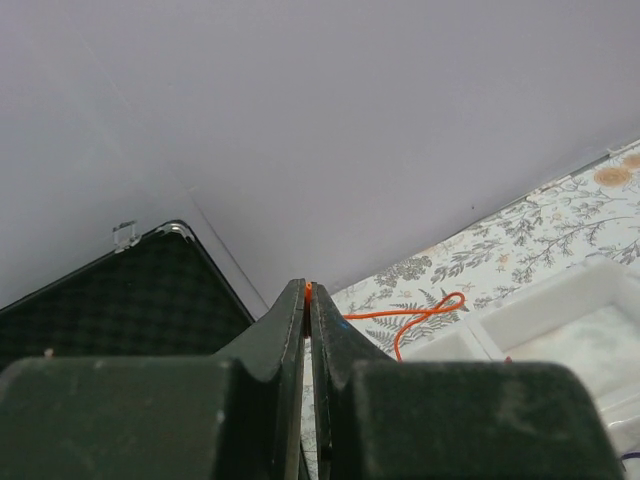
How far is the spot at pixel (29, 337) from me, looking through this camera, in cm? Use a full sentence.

Looking through the camera, the spot at pixel (29, 337) is about 43.1 cm away.

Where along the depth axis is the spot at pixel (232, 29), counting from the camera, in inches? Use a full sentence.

The z-distance from the camera to the spot at pixel (232, 29) is 14.3 in.

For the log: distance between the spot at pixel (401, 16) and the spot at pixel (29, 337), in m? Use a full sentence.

The spot at pixel (401, 16) and the spot at pixel (29, 337) are 0.526 m apart.

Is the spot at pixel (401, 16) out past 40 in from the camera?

No

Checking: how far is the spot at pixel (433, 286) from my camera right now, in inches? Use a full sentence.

Measured from the camera, the spot at pixel (433, 286) is 20.1 in away.

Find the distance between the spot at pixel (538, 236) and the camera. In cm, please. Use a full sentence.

In this image, the depth of the spot at pixel (538, 236) is roughly 50.0 cm.

